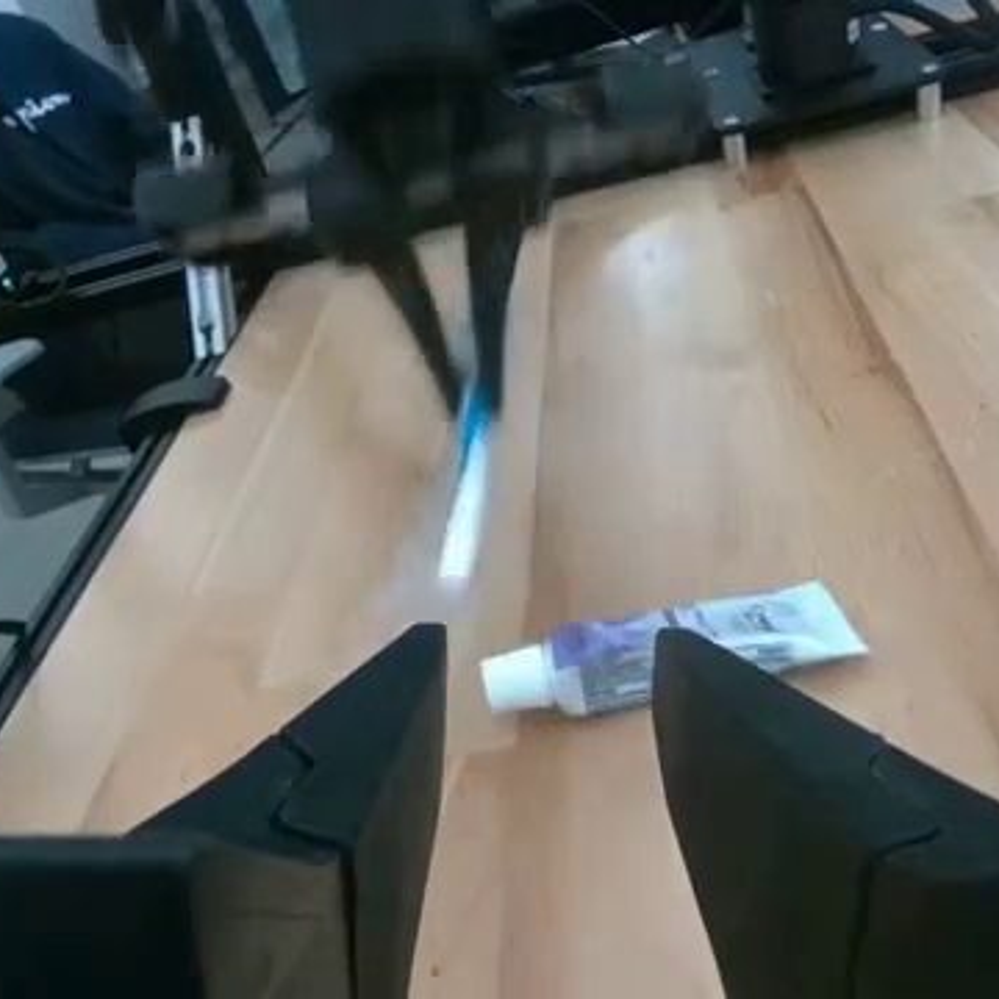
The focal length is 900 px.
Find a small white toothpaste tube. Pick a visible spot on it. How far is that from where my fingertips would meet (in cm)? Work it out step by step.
Where the fingertips would meet: at (570, 658), depth ≈ 10.9 cm
Small white toothpaste tube: at (581, 675), depth ≈ 25.0 cm
Forward = object depth − fingertip depth = 25.0 − 10.9 = 14.1 cm
Right of the fingertips ≈ 1.7 cm
Down from the fingertips ≈ 2.9 cm
Straight-line distance = √(forward² + right² + down²) = √(14.1² + 1.7² + 2.9²) = 14.5 cm
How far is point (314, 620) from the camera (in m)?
0.318
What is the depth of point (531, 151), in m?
0.283
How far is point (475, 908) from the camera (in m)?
0.216
